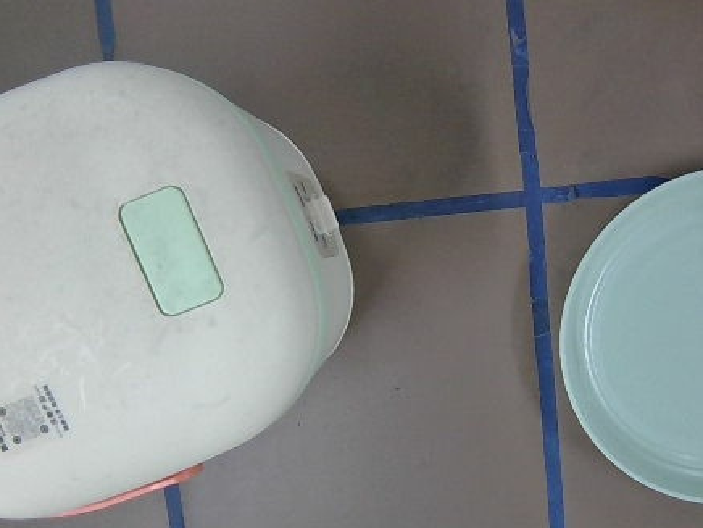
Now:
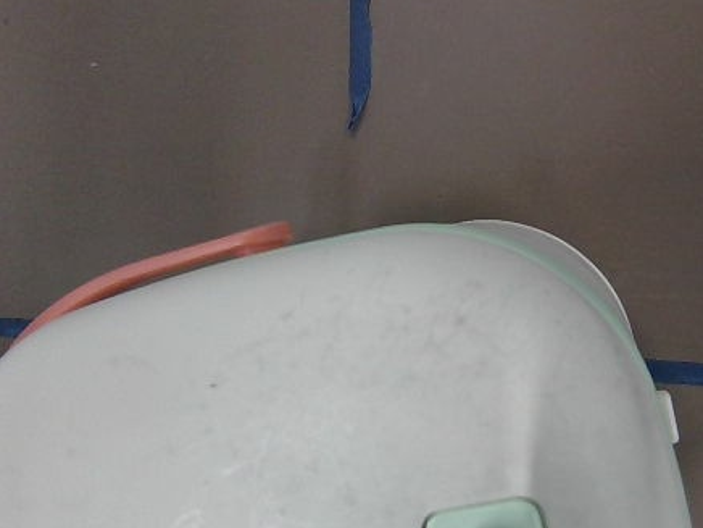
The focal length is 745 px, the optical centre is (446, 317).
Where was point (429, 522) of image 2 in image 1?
[122, 210]
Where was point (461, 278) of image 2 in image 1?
[122, 74]
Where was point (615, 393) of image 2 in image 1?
[217, 127]
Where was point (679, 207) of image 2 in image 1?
[346, 97]
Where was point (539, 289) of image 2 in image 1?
[170, 79]
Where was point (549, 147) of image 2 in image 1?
[250, 67]
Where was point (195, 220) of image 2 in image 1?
out of view
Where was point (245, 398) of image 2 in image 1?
[4, 158]
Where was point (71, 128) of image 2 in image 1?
out of view
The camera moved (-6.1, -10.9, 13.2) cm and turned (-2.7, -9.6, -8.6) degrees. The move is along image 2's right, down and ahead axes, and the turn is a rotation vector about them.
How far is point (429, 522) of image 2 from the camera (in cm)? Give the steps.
Same point in image 1: (122, 210)
Lens distortion: small
With the camera's turn undone = (122, 210) rotated by (2.7, 9.6, 8.6) degrees = (280, 144)
Shift in y = 144 − 522 = -378 px
Pixels from centre = 144 − 317 = -173 px
Depth = (focal length × move down − pixels from centre × move ahead) ÷ shift = (745 × (-10.9) − (-173) × 13.2) ÷ (-378) = (-8120.5 − (-2283.6)) ÷ (-378) = -5836.9 ÷ (-378) = 15.4 cm
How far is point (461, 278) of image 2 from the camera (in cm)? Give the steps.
Same point in image 1: (122, 74)
Lens distortion: small
With the camera's turn undone = (122, 74) rotated by (2.7, 9.6, 8.6) degrees = (297, 13)
Shift in y = 13 − 278 = -265 px
Pixels from centre = 13 − 317 = -304 px
Depth = (focal length × move down − pixels from centre × move ahead) ÷ shift = (745 × (-10.9) − (-304) × 13.2) ÷ (-265) = (-8120.5 − (-4012.8)) ÷ (-265) = -4107.7 ÷ (-265) = 15.5 cm
